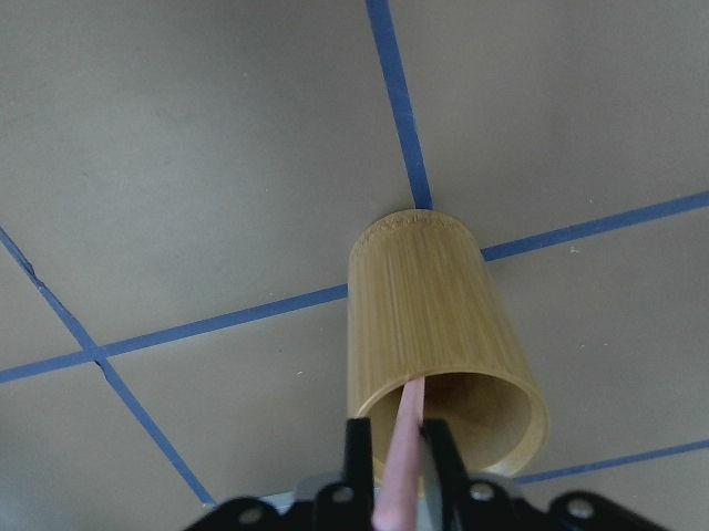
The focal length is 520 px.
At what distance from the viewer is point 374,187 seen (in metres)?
0.29

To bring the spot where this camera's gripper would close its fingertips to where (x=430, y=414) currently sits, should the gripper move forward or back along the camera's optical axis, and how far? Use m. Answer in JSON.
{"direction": "forward", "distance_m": 0.103}

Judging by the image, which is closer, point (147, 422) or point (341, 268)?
point (341, 268)

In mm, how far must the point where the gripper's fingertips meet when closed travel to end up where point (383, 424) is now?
73

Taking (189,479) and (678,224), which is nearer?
(678,224)

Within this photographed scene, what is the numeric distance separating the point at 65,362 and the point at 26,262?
0.267ft

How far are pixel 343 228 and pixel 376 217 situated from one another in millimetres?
20

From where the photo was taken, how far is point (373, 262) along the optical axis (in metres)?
0.27

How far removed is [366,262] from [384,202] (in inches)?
1.58

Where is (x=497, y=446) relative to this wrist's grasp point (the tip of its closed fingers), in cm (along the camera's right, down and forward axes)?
(5.1, 2.3, 7.1)

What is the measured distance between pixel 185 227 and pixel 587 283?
0.25 m

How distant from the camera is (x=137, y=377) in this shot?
36.1 cm

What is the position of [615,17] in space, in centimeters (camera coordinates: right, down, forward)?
(12.1, -11.7, 24.1)

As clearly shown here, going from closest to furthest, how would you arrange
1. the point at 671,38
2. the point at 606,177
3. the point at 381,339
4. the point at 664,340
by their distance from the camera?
the point at 381,339 → the point at 671,38 → the point at 606,177 → the point at 664,340

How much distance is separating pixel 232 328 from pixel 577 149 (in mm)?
234

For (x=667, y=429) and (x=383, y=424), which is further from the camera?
(x=667, y=429)

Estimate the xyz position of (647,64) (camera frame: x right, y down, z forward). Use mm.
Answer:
(143, -99, 252)

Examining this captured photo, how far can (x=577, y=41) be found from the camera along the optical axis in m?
0.25

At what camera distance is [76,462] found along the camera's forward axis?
16.24 inches

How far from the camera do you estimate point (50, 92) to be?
0.833 ft

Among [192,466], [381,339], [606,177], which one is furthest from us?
[192,466]

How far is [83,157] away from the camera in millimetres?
273

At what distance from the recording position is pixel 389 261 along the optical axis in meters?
0.26

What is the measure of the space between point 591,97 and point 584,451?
29.2 cm

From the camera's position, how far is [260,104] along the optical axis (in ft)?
0.85

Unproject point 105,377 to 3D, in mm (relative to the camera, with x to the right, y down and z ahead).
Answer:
(-176, 79, 362)

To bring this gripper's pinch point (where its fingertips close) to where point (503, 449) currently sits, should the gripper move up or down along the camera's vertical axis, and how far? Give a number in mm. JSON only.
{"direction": "down", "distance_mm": 24}
